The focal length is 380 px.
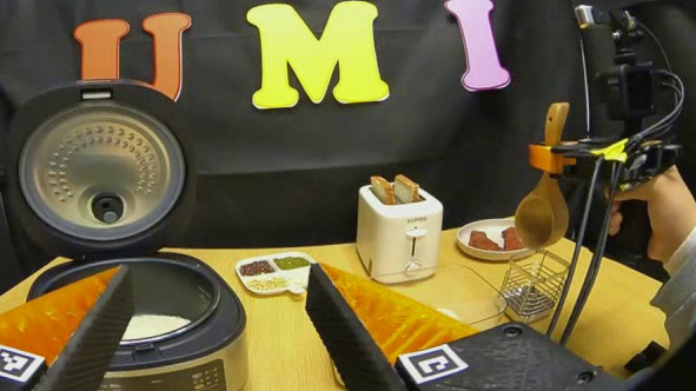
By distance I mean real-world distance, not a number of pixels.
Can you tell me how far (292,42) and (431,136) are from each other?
1.485 feet

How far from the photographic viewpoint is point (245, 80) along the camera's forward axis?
84.3 centimetres

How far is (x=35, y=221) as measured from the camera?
0.324 m

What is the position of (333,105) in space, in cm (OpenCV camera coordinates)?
(-3.2, -25.2, 91.3)

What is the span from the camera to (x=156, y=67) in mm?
767

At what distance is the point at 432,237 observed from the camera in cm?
65.3

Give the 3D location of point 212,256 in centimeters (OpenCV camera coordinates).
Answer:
(-28.8, 16.3, 79.2)

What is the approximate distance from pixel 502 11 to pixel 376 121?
542mm

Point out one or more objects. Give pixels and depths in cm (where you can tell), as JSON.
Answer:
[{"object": "wooden spoon", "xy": [541, 211], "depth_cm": 45.6}, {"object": "wire chopstick holder", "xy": [531, 282]}, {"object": "rice cooker", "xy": [172, 358], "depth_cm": 25.1}, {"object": "white toaster", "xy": [399, 232], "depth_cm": 63.6}]

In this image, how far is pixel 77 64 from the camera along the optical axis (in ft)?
2.291

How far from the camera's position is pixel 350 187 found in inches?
37.99

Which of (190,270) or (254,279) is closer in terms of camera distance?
(190,270)

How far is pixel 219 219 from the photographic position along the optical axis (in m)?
0.908

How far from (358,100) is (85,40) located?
2.401 ft

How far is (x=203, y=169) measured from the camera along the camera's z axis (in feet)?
2.839

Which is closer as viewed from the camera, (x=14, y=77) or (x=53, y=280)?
(x=53, y=280)

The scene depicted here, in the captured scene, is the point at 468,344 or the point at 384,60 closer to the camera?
the point at 468,344

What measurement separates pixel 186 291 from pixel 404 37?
0.847 meters
